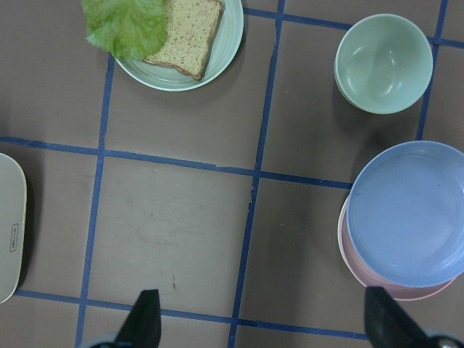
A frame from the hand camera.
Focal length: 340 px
Would you say the blue plate seen at <404, 209> is less than 85 centimetres from the gripper's fingertips?

yes

How far should the hand move laterally to line up with the pink plate seen at <363, 273>?

18.9 centimetres right

Estimate the camera's range to the pink plate seen at <363, 273>.

52.2 centimetres

